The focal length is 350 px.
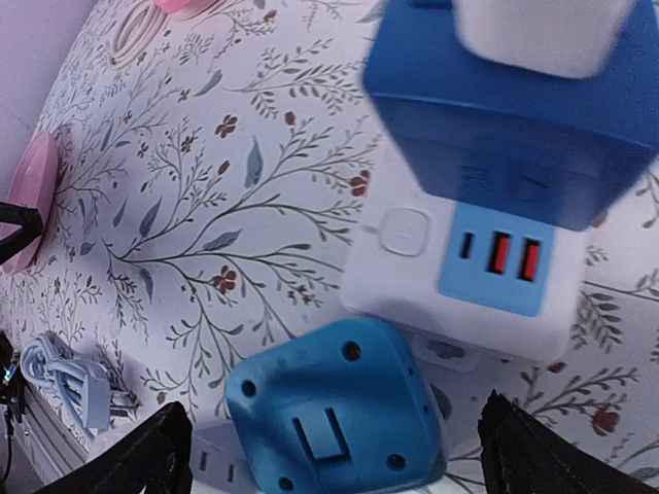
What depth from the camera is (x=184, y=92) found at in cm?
23.5

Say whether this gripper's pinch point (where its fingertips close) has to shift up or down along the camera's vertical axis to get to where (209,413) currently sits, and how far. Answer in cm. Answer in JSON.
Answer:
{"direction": "down", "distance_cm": 4.0}

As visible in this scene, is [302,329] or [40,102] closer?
[302,329]

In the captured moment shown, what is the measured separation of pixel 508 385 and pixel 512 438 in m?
0.042

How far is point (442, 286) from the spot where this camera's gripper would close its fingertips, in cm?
5.2

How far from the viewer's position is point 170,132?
0.232m

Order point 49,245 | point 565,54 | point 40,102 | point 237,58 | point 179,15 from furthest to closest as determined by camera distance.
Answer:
1. point 40,102
2. point 49,245
3. point 179,15
4. point 237,58
5. point 565,54

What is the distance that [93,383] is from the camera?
17.5cm

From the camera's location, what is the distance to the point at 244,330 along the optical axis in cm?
16.9

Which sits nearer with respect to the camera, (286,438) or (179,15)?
(286,438)

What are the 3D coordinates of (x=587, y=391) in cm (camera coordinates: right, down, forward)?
(9.6, 5.5, 9.9)

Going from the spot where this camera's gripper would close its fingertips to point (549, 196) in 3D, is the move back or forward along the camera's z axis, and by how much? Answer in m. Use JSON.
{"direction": "back", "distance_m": 0.021}

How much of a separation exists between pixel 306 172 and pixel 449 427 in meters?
0.132

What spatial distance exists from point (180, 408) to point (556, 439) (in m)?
0.104

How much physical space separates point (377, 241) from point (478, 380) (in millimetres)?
67

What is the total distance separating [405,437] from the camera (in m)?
0.080

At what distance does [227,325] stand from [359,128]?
12.0 centimetres

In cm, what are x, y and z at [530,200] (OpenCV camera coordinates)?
(5.1, -1.2, 8.0)

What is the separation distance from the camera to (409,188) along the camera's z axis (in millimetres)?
114

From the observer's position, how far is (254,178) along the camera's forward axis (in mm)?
184

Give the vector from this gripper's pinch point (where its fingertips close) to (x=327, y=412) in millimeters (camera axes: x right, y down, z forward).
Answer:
(-2, -5, -2)

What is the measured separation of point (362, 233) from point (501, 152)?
6.3cm

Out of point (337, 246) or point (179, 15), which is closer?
point (337, 246)

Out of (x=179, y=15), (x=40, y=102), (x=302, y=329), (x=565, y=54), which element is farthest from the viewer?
(x=40, y=102)

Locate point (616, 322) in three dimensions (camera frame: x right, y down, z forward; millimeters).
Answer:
(107, 29, 100)

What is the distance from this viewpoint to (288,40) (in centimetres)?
19.8

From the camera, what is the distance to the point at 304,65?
0.186m
